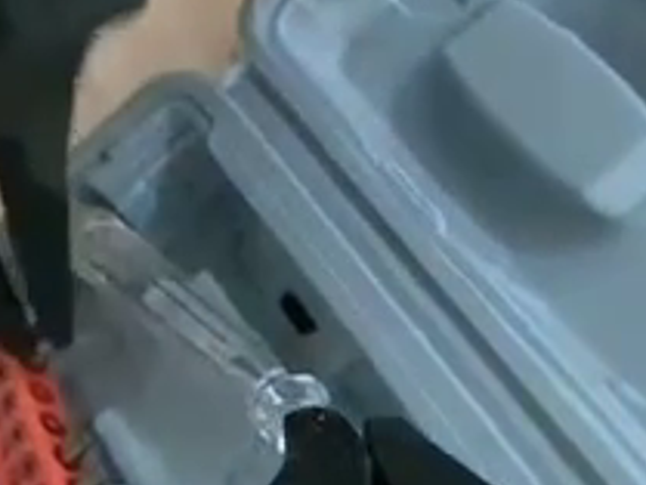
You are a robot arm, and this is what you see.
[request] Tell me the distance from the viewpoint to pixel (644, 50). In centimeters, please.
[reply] 18.4
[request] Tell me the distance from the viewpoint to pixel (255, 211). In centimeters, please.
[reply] 19.7
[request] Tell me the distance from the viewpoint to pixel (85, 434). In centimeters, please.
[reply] 19.6
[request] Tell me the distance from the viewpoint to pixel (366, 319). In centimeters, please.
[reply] 17.0
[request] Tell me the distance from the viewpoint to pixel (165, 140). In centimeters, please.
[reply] 19.8
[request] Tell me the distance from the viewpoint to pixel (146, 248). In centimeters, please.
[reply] 19.8
